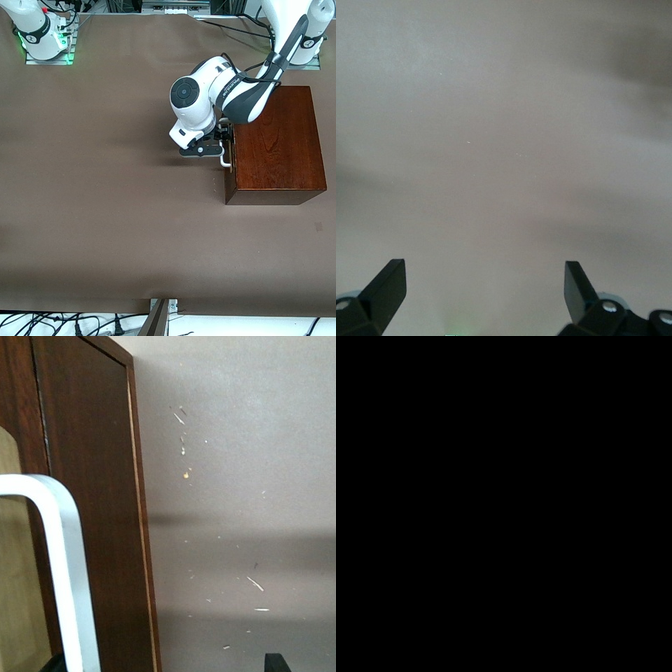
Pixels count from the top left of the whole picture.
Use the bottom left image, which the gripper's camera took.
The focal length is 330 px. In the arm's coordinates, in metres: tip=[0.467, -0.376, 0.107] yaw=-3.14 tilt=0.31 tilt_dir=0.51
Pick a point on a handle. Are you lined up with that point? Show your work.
Handle: at (72, 613)
Where the gripper would land: (214, 582)
Error right in the picture ≈ -0.022 m
Error up in the picture ≈ 0.045 m, after correcting for the viewing angle (in raw pixels, the point is below the landing spot)
Picture right, in the arm's axes = (cos(yaw), sin(yaw)) = (cos(-3.14), sin(-3.14)) = (-1.000, -0.002)
Picture up, in the arm's axes = (-sin(yaw), cos(yaw)) = (0.002, -1.000)
Move = error right * picture right + error up * picture up = -0.022 * (-1.000, -0.002) + 0.045 * (0.002, -1.000) = (0.022, -0.045) m
New position = tip + move = (0.467, -0.376) + (0.022, -0.045) = (0.489, -0.421) m
Distance to move = sqrt(0.022^2 + (-0.045)^2) = 0.050 m
Lined up (within 0.02 m)? 0.050 >= 0.02, so no
